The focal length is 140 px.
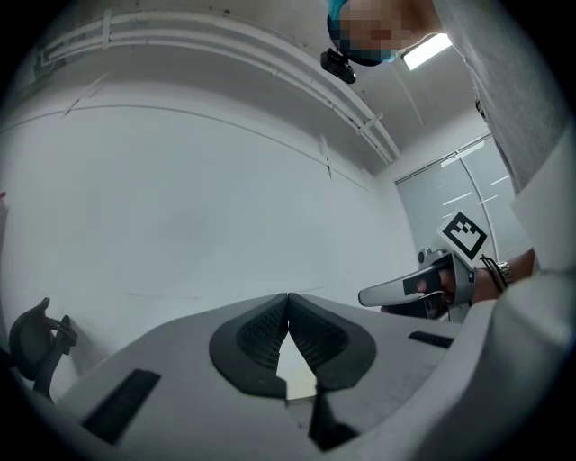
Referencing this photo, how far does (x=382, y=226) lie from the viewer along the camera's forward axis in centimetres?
154.9

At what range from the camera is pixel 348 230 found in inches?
42.30

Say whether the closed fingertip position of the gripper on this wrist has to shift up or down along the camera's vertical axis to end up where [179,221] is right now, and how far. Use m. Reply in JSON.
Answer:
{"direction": "up", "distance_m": 0.089}

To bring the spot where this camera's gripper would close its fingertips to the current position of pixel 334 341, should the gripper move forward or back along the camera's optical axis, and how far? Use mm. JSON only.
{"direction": "back", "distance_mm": 47}

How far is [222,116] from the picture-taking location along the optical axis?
0.732 m

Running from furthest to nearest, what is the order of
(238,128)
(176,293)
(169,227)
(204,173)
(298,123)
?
(298,123)
(238,128)
(204,173)
(169,227)
(176,293)

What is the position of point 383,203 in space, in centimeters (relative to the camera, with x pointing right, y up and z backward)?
(147.6, 40.6, -179.6)

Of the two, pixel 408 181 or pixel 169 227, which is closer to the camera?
pixel 169 227

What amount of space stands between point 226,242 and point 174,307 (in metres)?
0.339

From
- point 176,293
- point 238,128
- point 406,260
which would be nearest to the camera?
point 176,293

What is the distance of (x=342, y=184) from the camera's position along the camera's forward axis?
1.251m

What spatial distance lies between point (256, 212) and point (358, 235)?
938 millimetres

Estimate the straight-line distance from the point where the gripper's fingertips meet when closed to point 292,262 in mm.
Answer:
616

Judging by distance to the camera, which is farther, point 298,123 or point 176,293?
point 298,123

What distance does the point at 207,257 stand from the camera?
507 millimetres

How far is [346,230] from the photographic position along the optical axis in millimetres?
1054

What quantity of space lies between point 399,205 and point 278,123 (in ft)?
6.097

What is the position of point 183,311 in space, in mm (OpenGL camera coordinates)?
(-394, -310, -394)

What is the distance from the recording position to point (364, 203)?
1398mm

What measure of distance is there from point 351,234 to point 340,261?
0.299 meters

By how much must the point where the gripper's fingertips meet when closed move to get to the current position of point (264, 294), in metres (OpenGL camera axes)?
(-0.113, -0.247, -0.473)

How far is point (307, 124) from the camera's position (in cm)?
137.0

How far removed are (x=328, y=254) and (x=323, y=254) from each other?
42mm

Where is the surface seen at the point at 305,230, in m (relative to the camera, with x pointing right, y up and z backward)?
(0.113, -0.008, -0.823)

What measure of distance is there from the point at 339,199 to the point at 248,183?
0.802m

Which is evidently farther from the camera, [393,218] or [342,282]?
[393,218]

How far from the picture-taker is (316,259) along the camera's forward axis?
0.802 metres
